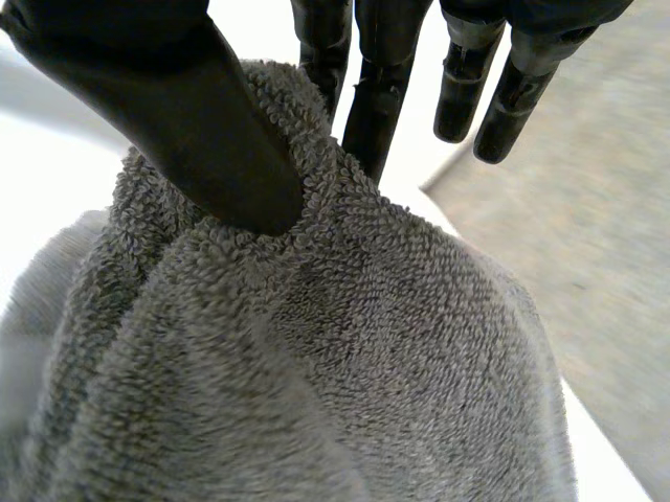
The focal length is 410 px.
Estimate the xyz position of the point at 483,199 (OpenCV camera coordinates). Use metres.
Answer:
(0.285, -0.091, 0.773)

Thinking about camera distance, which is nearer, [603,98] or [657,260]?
[657,260]

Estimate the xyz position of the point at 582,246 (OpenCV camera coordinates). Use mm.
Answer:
(377, -2, 615)

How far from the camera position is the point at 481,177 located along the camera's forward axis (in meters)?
0.792

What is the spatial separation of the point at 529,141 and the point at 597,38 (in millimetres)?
197

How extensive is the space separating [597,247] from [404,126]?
1.208ft

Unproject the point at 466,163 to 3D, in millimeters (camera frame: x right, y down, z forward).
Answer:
(272, -169, 828)

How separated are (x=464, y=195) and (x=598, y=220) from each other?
251mm

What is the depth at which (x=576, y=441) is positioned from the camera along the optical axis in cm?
45.4

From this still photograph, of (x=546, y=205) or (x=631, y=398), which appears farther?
(x=546, y=205)

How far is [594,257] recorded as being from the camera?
598mm

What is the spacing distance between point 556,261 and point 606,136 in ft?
0.691

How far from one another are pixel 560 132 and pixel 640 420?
0.452m

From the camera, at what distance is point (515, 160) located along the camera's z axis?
74.5cm

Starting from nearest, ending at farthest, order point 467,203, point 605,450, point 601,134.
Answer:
point 605,450
point 601,134
point 467,203

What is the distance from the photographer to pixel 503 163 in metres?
0.762

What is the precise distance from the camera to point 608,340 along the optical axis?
555mm

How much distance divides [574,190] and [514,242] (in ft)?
0.395

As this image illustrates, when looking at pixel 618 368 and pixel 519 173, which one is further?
pixel 519 173

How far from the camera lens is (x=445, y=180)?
857mm

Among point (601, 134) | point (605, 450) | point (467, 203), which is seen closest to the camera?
point (605, 450)

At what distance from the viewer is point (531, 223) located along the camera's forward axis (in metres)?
0.688

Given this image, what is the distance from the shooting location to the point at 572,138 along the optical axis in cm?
67.7
